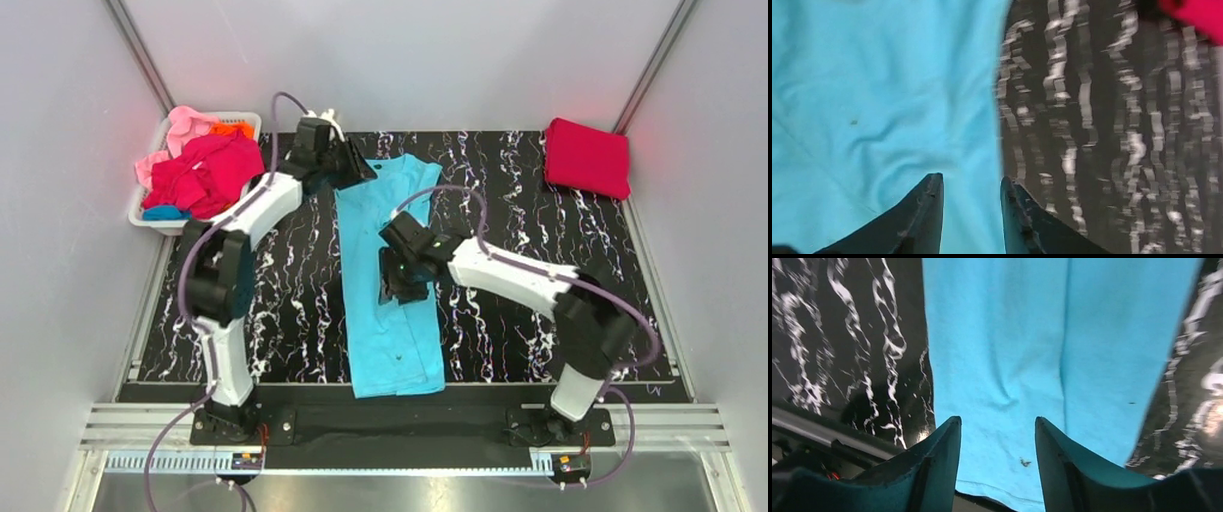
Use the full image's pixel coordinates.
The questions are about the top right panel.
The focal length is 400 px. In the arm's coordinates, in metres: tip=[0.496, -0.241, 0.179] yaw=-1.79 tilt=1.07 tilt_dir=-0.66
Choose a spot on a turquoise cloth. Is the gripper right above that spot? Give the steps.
Turquoise cloth: at (844, 72)
Going straight down, the gripper lands at: (836, 172)
Offset right in the image ≈ 0.001 m
Offset up in the image ≈ 0.069 m
Image right, in the arm's axes = (cos(yaw), sin(yaw)) = (cos(-1.79), sin(-1.79)) = (-0.217, -0.976)
Image up, in the arm's axes = (-sin(yaw), cos(yaw)) = (0.976, -0.217)
Move = offset right * image right + offset up * image up = 0.001 * (-0.217, -0.976) + 0.069 * (0.976, -0.217) = (0.067, -0.016) m
Goal = tip + move = (0.496, -0.241) + (0.067, -0.016) = (0.563, -0.257) m
Length of the move = sqrt(0.067^2 + (-0.016)^2) = 0.069 m
Lined up (within 0.02 m)? 0.069 >= 0.02, so no
